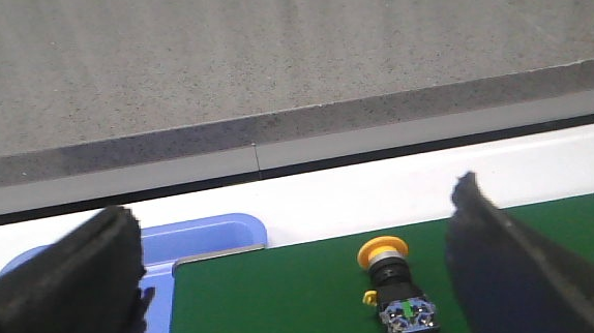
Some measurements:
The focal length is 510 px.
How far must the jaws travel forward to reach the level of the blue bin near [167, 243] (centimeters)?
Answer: 33.4 cm
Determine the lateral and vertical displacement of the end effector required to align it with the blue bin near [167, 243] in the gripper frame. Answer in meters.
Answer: 0.120 m left and 0.219 m down
